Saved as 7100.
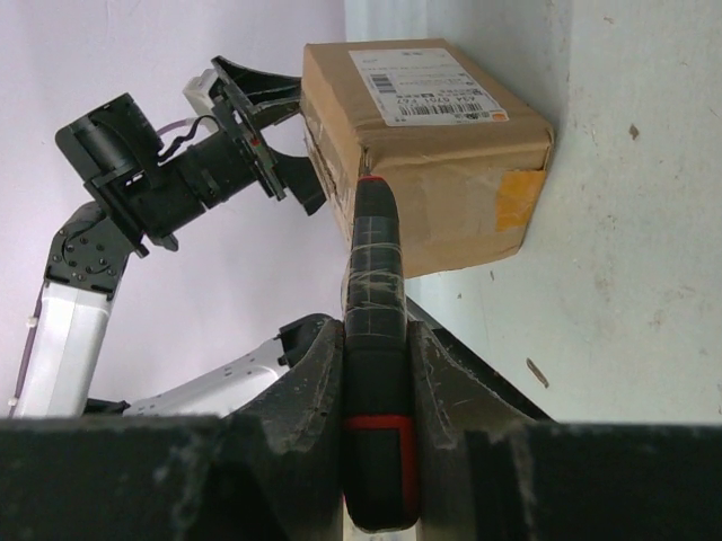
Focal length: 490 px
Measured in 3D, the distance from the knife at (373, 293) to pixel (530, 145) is 191 millimeters.
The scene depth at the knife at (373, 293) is 134 millimeters.
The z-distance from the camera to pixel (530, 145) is 280 millimeters.
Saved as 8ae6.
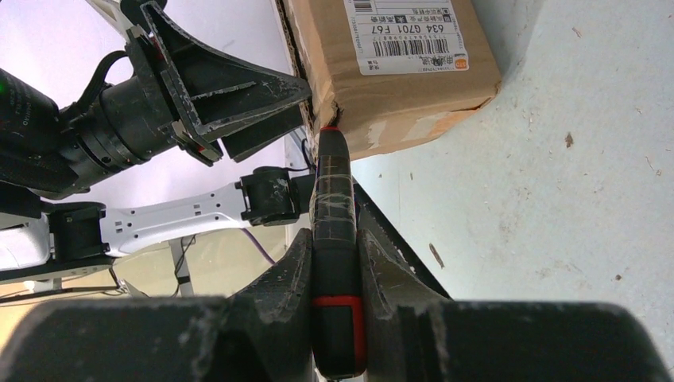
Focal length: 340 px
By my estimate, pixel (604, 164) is 184 millimeters from the camera.
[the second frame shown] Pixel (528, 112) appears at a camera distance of 221 millimeters.
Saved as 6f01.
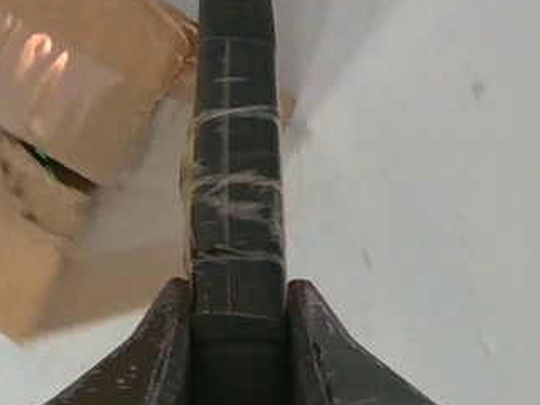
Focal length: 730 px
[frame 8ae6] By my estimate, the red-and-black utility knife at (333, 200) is 128 millimeters from the camera.
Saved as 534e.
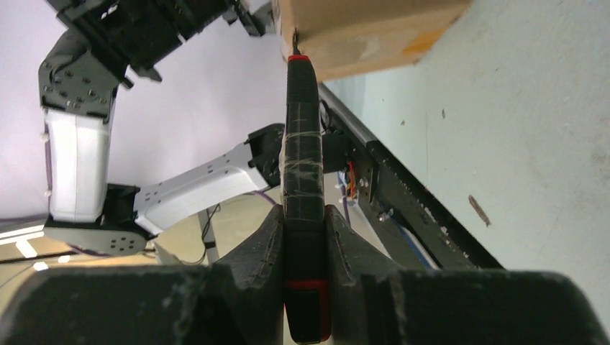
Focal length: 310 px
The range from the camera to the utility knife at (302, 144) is 138 millimeters.
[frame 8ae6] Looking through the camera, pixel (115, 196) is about 741 millimeters away.
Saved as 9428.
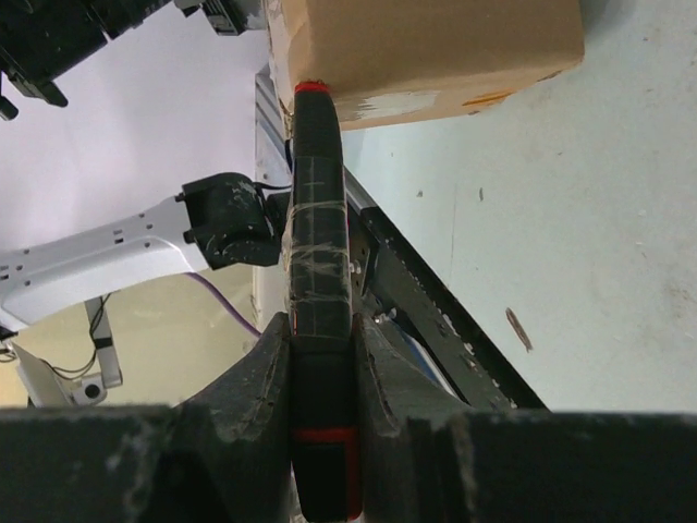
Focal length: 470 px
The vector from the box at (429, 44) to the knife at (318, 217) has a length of 98 millimeters.
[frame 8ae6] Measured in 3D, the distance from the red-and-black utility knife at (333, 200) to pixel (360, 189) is 369 millimeters.
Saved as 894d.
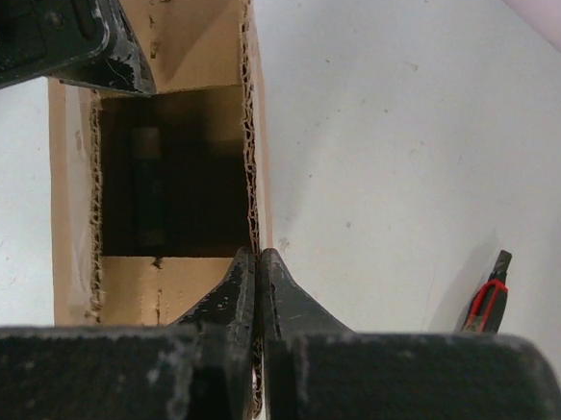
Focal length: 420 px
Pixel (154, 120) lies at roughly 226 millimeters from the camera.
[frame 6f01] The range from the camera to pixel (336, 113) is 291 millimeters.
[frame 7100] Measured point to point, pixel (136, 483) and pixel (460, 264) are 319 millimeters apart.
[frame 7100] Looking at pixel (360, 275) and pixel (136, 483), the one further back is pixel (360, 275).
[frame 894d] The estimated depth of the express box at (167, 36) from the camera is 187 millimeters.
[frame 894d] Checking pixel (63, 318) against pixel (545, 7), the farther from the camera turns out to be pixel (545, 7).
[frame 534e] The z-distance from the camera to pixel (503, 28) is 193 millimeters.
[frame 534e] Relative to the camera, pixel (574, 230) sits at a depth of 173 millimeters.
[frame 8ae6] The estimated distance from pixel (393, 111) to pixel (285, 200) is 334 millimeters.
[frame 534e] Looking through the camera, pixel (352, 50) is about 226 millimeters away.
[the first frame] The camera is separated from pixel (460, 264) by 339 millimeters.
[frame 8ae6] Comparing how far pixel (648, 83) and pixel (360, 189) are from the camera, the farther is pixel (360, 189).
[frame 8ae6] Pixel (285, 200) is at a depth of 518 millimeters.
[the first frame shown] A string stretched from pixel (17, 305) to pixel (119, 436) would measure 883 millimeters.
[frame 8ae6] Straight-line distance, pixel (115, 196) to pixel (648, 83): 863 millimeters.
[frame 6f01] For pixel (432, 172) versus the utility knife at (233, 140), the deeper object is pixel (432, 172).
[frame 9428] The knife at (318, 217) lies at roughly 137 millimeters from the camera.
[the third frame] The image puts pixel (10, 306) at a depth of 188 millimeters.
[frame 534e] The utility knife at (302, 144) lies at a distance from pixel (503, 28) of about 158 millimeters.
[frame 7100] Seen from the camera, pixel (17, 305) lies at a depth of 758 millimeters.
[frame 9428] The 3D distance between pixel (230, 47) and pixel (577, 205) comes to 579 millimeters.
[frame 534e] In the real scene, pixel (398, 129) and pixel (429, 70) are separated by 82 millimeters, point to point.
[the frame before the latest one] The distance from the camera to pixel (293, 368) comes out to 101 millimeters.
